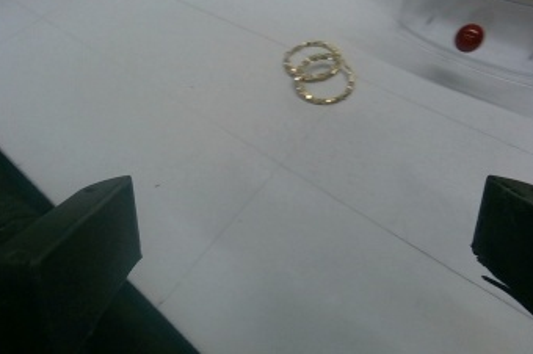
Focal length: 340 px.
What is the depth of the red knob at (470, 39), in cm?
21.8
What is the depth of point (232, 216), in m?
0.204
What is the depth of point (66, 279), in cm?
6.0
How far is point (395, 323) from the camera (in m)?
0.166
